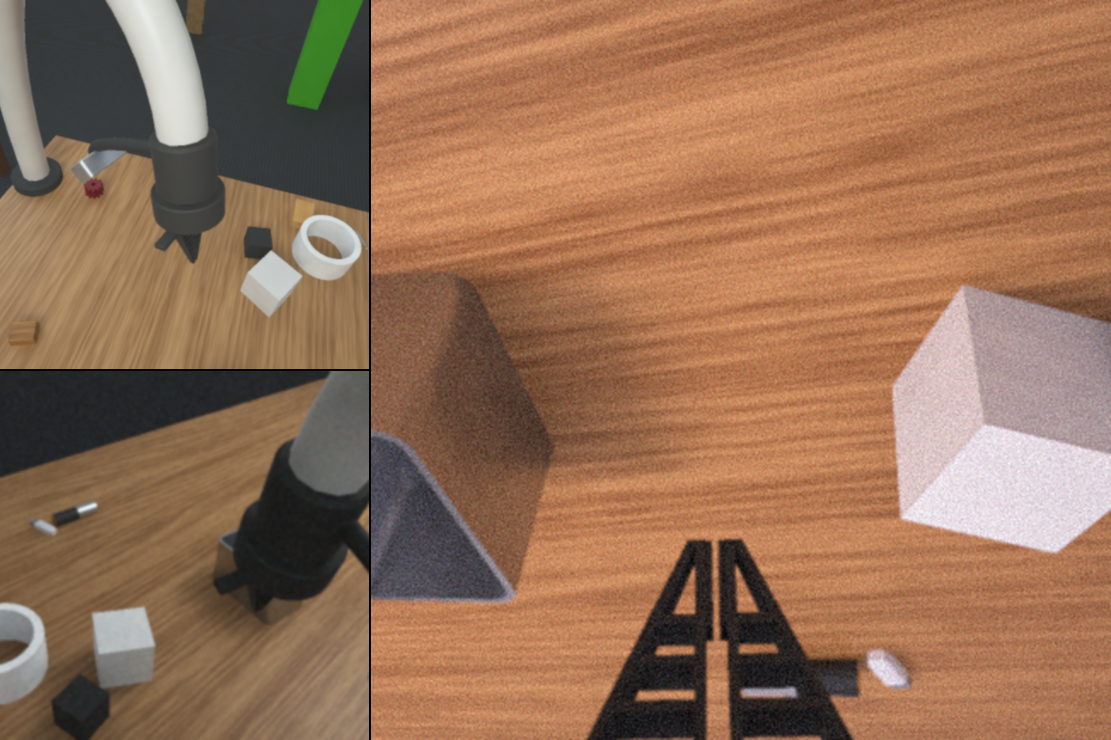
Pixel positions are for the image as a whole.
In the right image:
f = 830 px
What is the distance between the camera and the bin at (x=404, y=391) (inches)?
9.8 inches
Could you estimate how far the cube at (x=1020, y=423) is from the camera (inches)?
9.4 inches
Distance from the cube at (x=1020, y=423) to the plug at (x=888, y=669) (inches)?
11.9 inches
